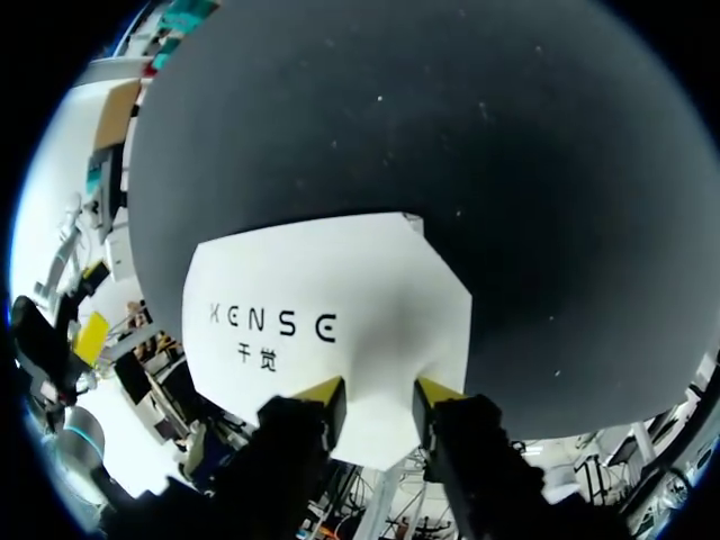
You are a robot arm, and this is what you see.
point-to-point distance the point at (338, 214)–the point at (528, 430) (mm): 274
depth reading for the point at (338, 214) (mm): 165
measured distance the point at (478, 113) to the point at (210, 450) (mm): 3139
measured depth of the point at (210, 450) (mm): 1675
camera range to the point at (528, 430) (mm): 174
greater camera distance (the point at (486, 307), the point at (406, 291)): point at (486, 307)
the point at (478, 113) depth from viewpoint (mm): 110
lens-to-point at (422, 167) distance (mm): 136
